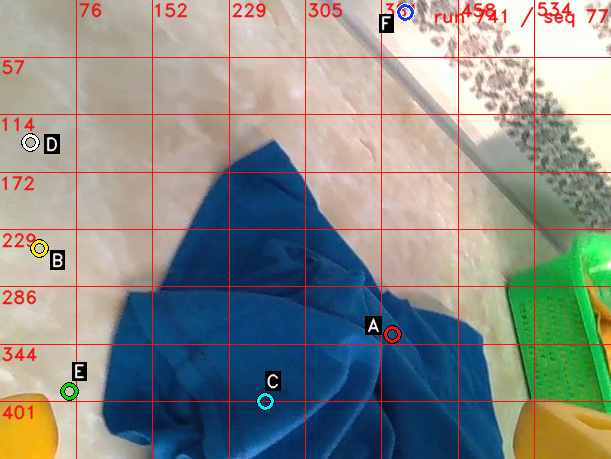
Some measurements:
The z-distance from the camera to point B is 23.6 centimetres.
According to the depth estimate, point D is 24.6 centimetres from the camera.
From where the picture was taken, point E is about 22.8 centimetres away.
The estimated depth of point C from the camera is 23.4 centimetres.
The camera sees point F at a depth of 51.0 centimetres.
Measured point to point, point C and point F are 44.1 centimetres apart.
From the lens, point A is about 33.1 centimetres away.
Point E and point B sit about 7.6 centimetres from each other.
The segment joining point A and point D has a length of 25.9 centimetres.
